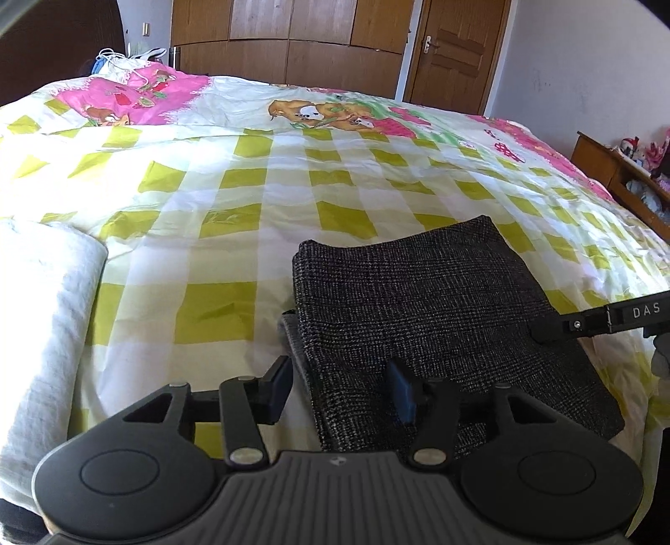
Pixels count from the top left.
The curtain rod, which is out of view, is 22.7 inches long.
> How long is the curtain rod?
The curtain rod is 22.7 inches long.
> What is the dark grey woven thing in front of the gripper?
It is a folded piece of fabric.
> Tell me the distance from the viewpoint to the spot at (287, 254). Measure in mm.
244 millimetres
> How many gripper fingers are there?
There are two gripper fingers.
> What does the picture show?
A black robotic gripper faces folded fabric lying on a bed with a green and white checked cover in a bedroom.
